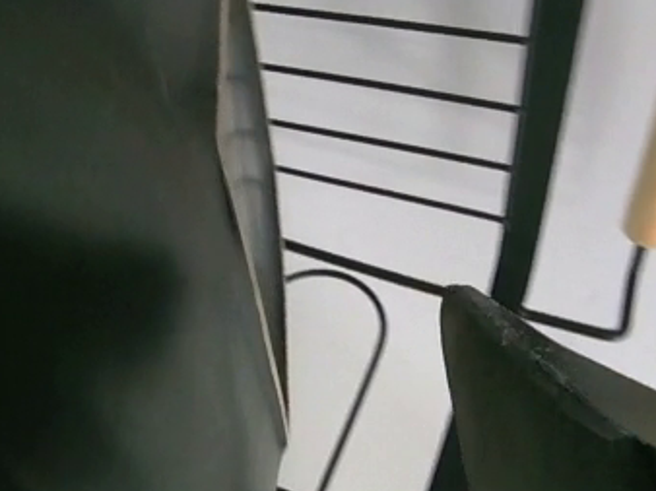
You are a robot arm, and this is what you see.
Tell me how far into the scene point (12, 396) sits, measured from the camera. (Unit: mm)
Close to 101 mm.

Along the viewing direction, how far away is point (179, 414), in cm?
Somewhere near 14.3 cm.

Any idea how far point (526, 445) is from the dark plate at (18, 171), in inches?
Looks like 3.2 in.

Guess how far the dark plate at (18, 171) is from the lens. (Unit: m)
0.108 m from the camera.

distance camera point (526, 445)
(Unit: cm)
It's 10.5 cm away.

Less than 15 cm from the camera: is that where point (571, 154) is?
no

